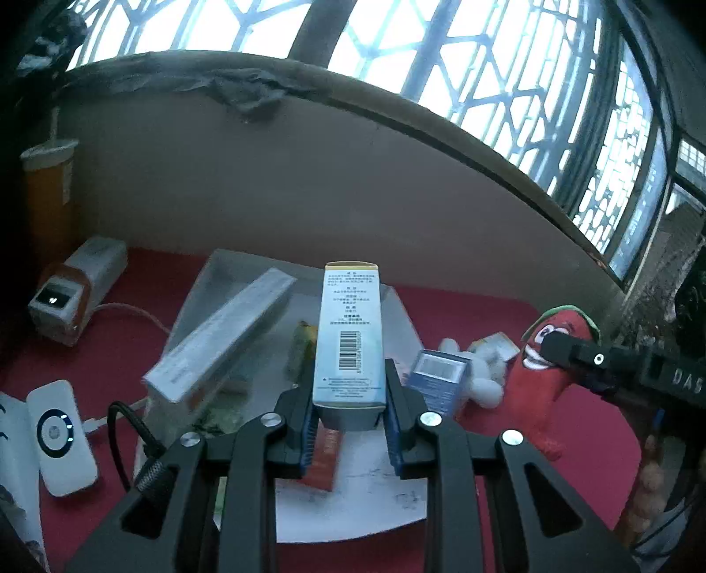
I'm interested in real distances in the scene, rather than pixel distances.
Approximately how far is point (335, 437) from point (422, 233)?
365 mm

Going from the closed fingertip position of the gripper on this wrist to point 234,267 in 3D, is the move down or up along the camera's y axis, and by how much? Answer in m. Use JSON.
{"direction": "up", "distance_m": 0.073}

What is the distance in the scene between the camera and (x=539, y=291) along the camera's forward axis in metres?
0.709

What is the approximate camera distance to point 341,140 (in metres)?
0.322

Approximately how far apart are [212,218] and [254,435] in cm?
34.2

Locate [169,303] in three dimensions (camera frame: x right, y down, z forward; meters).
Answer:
(-0.210, 0.008, 0.265)

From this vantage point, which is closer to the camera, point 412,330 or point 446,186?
point 412,330

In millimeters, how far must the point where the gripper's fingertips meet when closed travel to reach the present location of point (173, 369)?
110

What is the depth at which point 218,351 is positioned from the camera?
16.5 centimetres

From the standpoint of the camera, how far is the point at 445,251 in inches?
19.34

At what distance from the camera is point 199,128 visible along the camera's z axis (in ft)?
0.825

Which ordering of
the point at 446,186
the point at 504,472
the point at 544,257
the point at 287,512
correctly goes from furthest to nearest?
1. the point at 544,257
2. the point at 446,186
3. the point at 287,512
4. the point at 504,472

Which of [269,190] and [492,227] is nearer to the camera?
[269,190]

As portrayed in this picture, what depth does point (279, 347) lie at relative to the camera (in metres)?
0.282

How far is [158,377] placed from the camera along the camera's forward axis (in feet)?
0.421

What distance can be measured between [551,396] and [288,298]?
0.793 feet

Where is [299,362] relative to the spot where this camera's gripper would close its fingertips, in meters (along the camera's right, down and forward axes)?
(-0.047, 0.026, 0.110)

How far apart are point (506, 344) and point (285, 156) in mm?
460

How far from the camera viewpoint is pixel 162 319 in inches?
9.61

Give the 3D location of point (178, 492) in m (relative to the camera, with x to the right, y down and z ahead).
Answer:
(-0.043, 0.049, 0.044)

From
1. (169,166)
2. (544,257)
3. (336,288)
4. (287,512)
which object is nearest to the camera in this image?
(336,288)

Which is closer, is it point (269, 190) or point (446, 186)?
point (269, 190)

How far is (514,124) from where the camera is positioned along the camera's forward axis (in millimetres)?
599

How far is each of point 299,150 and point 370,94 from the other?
0.462 ft

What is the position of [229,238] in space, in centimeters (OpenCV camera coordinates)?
(-17.3, -8.4, 35.6)

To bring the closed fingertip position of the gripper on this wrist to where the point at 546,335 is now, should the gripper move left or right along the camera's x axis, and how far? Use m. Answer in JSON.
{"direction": "right", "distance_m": 0.117}
